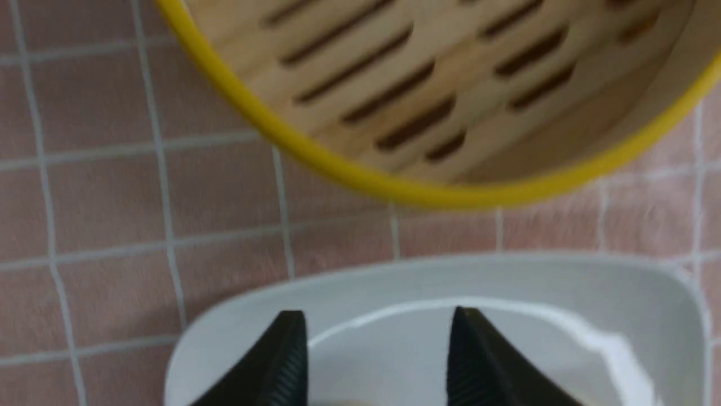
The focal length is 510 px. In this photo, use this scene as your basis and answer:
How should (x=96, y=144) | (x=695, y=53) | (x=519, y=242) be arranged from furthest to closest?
(x=519, y=242) → (x=96, y=144) → (x=695, y=53)

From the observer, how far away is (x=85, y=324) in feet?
0.697

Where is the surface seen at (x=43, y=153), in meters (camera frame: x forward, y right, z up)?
(0.204, -0.128, 0.022)

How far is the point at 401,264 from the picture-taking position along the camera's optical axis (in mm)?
220

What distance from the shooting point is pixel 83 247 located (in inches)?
8.25

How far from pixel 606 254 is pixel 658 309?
0.104 feet

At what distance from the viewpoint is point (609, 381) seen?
0.239 m

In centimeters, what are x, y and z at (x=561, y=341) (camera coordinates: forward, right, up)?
(23.5, 9.1, -6.1)

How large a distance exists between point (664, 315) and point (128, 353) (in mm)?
233

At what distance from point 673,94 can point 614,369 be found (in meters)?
0.133

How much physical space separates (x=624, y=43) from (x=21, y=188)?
0.245 meters

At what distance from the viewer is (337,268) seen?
222 millimetres

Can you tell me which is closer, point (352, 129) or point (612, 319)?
point (352, 129)

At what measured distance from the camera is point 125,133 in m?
0.207

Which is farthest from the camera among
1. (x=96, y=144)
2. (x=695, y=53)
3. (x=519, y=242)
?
(x=519, y=242)

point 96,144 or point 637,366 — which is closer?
point 96,144

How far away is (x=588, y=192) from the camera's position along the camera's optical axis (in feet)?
0.770

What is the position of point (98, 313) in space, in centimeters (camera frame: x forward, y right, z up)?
(21.3, -11.1, -4.3)

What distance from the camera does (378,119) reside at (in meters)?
0.194

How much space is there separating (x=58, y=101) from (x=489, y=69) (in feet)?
0.559

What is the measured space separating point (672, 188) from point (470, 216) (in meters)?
0.098

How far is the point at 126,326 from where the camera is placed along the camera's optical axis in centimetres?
21.4

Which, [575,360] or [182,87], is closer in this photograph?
[182,87]
